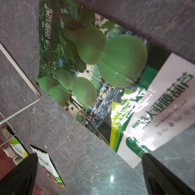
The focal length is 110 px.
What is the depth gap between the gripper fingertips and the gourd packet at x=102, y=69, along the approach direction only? About 4.7 centimetres, forward only.
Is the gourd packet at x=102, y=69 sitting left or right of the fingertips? Looks like right.
